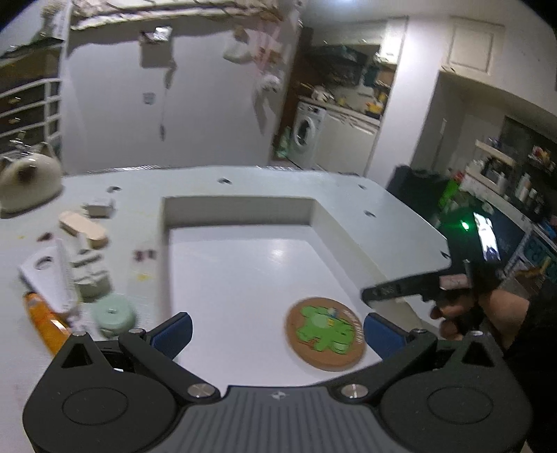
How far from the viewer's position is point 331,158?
252.0 cm

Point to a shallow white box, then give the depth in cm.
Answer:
[240, 209], 42.5 cm

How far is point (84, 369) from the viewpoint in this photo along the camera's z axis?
0.057 metres

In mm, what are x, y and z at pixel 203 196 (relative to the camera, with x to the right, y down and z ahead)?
(-116, -91, 391)

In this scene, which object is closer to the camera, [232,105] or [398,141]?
[232,105]

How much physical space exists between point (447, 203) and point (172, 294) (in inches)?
74.32

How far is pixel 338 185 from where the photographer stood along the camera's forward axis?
2.306 ft

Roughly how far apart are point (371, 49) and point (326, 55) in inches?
28.61

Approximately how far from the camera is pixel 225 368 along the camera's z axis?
0.227 metres

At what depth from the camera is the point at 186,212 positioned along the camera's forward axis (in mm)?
391

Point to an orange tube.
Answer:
[42, 318]

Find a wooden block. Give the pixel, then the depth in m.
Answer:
(83, 226), 0.323 m

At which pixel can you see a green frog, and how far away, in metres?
[325, 334], 0.274 metres

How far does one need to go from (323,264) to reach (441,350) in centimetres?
31.2

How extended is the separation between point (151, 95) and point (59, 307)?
1.112 m

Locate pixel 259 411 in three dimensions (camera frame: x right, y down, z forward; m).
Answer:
(-0.004, 0.037, 0.053)

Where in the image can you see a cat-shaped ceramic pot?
(24,181)

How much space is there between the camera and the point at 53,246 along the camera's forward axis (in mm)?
293

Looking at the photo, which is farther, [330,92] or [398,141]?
[330,92]

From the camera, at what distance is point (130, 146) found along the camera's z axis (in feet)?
3.399

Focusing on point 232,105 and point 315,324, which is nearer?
point 315,324

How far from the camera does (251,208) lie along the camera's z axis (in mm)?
431
